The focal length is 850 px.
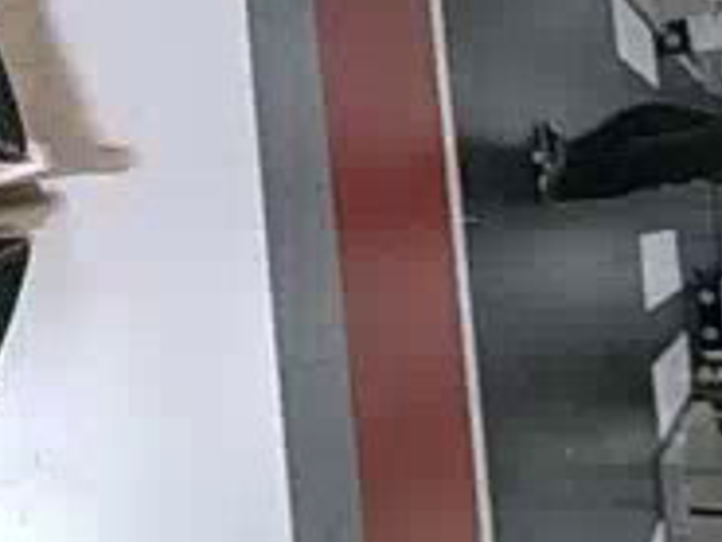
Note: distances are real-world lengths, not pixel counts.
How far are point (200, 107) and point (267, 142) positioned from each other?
1603 mm

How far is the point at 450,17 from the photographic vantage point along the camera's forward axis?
3.17m

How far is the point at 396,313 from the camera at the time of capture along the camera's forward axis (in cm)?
256.3

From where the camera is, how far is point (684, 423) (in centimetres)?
710.7

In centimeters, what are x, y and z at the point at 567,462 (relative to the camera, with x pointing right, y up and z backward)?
(95.1, -88.0, -409.4)

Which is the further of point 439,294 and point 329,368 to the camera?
point 439,294

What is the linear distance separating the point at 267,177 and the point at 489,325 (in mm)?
1563

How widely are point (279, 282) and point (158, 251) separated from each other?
163.7 cm

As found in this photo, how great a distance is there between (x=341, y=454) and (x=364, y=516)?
0.21m

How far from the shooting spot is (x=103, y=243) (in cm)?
34.2

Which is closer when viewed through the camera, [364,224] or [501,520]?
[364,224]

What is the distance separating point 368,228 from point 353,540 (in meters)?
0.84

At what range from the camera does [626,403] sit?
212.45 inches

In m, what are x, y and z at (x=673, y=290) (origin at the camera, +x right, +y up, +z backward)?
(2.666, -0.151, -7.480)

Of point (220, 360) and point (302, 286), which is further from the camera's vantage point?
point (302, 286)

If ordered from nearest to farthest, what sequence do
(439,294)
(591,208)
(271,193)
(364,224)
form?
(271,193) < (364,224) < (439,294) < (591,208)

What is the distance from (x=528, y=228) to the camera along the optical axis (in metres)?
3.87

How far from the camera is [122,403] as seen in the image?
0.35 m

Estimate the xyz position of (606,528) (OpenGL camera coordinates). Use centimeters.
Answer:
(126.9, -133.1, -462.0)

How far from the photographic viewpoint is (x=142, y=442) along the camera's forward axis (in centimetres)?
35.7

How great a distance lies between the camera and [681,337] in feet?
25.06

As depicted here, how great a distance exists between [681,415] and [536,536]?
4.08 metres

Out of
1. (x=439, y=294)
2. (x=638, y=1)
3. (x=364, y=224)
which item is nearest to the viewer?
(x=364, y=224)
